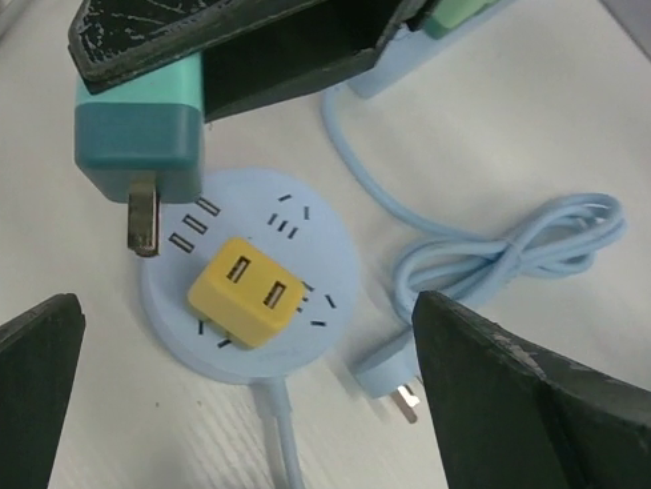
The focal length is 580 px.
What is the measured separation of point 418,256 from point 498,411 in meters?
0.22

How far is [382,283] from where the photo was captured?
340mm

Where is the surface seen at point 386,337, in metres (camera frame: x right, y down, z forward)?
(0.033, 0.052, 0.329)

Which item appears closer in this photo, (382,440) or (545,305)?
(382,440)

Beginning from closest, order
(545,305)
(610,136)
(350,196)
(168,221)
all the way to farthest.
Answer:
(168,221) → (350,196) → (545,305) → (610,136)

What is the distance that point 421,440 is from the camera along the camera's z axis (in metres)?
0.32

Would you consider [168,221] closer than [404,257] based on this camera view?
Yes

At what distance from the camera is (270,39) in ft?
0.55

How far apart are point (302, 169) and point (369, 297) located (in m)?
0.08

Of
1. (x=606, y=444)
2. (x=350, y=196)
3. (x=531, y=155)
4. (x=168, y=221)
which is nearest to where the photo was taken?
(x=606, y=444)

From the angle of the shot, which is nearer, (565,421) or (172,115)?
(565,421)

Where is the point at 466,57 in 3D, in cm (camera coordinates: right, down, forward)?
(9.9, -13.3, 42.3)

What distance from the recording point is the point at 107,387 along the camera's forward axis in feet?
0.87

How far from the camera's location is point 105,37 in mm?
109

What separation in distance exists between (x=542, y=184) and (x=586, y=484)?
35.8cm

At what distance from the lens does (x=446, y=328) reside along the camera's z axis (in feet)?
0.42

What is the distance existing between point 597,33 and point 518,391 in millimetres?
474

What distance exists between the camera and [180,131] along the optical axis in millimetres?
116

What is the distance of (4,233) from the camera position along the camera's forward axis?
0.27 m

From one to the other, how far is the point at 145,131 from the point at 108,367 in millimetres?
187

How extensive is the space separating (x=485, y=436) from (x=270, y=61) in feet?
0.37

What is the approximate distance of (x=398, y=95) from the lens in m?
0.39

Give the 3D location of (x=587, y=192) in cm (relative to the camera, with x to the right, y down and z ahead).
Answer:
(18.1, -3.6, 42.4)
